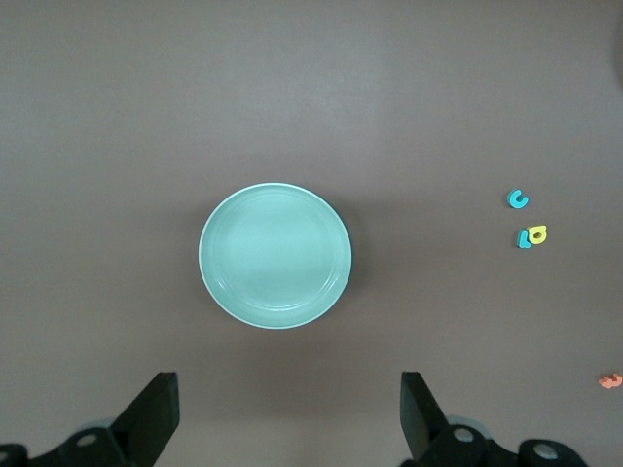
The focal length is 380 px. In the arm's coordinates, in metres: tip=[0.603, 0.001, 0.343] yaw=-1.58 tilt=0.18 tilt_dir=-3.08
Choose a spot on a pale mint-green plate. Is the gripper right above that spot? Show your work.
Pale mint-green plate: at (275, 255)
Spot straight below the gripper: (302, 215)
Offset right in the image ≈ -0.038 m
Offset up in the image ≈ -0.053 m
Image right, in the arm's axes = (cos(yaw), sin(yaw)) = (cos(-1.58), sin(-1.58)) = (-0.009, -1.000)
Image up, in the arm's axes = (-sin(yaw), cos(yaw)) = (1.000, -0.009)
Move = offset right · image right + offset up · image up = -0.038 · (-0.009, -1.000) + (-0.053) · (1.000, -0.009) = (-0.053, 0.038) m
Goal = tip + move = (0.603, 0.001) + (-0.053, 0.038) = (0.550, 0.039) m
Length of the move = √((-0.053)² + 0.038²) = 0.065 m
Lined up (within 0.02 m)? 0.065 ≥ 0.02, so no
